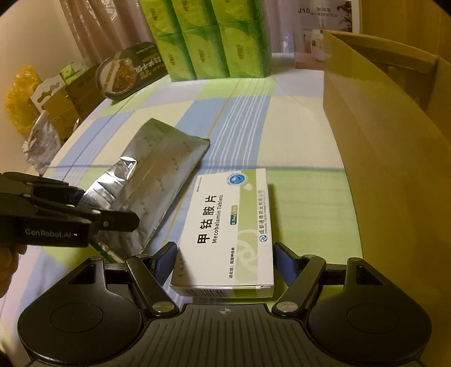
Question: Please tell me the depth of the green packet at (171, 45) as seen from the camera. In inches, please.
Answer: ~15.0 inches

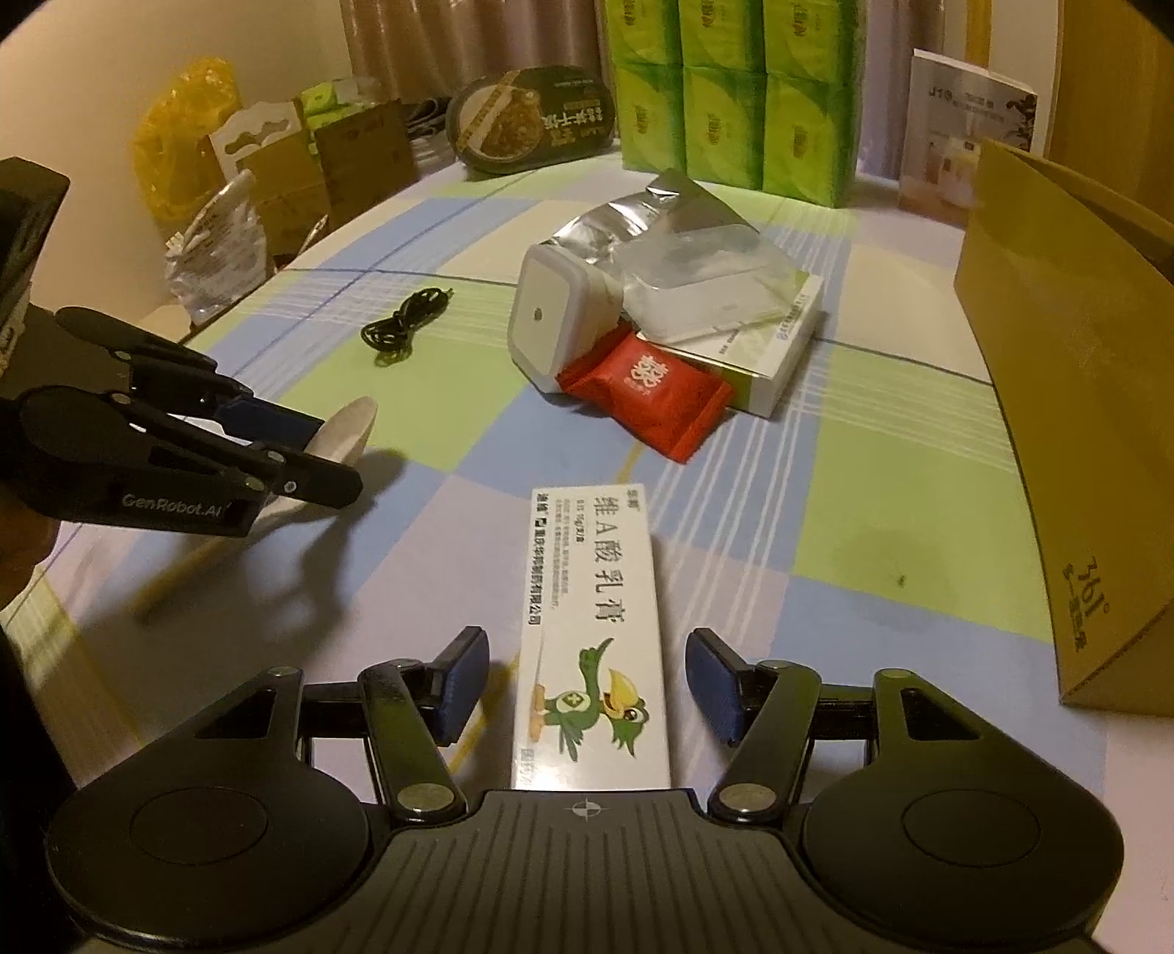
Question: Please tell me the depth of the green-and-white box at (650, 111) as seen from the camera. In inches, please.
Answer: ~18.2 inches

